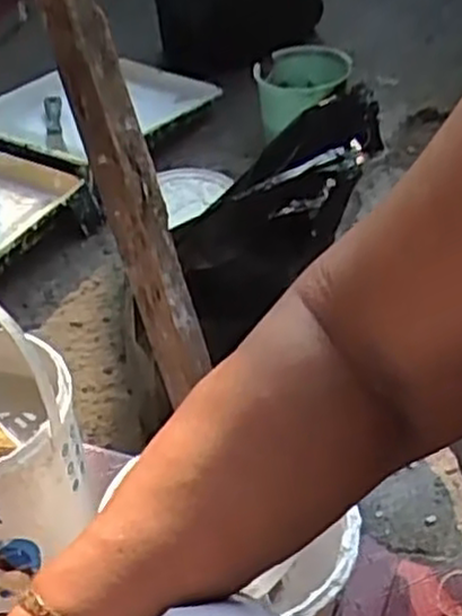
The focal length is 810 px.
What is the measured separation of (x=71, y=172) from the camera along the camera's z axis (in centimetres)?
118.4

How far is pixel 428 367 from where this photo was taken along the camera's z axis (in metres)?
0.33

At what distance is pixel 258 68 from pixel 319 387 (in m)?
0.98

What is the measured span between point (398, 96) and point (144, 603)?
1217 mm

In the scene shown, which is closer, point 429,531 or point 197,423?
point 197,423

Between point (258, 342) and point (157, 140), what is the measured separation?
985mm

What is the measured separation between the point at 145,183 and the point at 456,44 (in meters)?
1.25

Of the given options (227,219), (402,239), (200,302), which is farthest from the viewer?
(200,302)

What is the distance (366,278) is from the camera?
34.0 centimetres

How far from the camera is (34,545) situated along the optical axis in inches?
25.43

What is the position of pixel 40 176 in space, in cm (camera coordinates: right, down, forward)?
(-27.3, -18.2, 118.6)

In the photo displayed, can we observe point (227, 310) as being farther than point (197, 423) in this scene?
Yes

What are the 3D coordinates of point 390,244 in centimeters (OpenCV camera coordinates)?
(6.1, -2.3, 33.1)

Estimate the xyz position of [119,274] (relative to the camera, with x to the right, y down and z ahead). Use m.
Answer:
(-0.150, -0.042, 1.096)

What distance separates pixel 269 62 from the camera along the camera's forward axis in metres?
1.29

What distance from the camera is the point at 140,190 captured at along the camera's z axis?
1.892 feet

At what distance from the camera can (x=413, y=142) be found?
136.0cm

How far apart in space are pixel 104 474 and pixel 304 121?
0.42m

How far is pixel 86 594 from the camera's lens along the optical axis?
32.1 cm

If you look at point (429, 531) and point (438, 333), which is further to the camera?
point (429, 531)

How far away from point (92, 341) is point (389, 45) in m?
0.93

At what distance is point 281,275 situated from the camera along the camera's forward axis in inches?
30.86

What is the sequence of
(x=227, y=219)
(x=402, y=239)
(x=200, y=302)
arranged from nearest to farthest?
1. (x=402, y=239)
2. (x=227, y=219)
3. (x=200, y=302)
